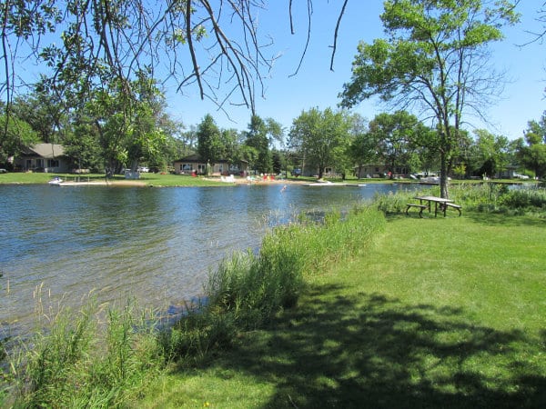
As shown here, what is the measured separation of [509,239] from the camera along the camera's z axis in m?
10.5

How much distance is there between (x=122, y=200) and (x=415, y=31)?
24.8 metres

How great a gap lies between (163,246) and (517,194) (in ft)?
60.2

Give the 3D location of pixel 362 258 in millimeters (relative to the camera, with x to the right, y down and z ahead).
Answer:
(2304, 1392, 9062)

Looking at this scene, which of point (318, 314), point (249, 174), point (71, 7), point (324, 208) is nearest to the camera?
point (71, 7)

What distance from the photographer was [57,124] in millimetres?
3355

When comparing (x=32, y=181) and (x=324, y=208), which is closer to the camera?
(x=324, y=208)

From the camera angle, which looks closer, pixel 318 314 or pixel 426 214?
pixel 318 314

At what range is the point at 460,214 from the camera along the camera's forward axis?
15875 mm

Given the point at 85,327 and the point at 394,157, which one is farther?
the point at 394,157

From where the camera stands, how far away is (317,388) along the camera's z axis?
3816 mm

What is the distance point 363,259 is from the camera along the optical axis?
29.4ft

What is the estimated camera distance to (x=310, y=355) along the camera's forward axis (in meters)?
4.50

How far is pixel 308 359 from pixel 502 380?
83.4 inches

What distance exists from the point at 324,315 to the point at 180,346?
2282 millimetres

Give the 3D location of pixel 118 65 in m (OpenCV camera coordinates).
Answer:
(-1.46, -1.31, 3.34)

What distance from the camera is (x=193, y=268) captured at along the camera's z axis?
33.8 feet

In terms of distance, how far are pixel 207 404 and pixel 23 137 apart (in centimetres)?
317

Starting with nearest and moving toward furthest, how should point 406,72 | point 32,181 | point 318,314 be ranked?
1. point 318,314
2. point 406,72
3. point 32,181

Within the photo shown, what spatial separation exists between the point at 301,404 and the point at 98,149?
11.7 ft

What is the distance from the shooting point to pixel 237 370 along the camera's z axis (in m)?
4.32

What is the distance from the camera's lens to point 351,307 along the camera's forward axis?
5.98 m

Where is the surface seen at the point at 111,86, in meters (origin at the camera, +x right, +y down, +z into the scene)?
(-1.75, -1.28, 3.82)
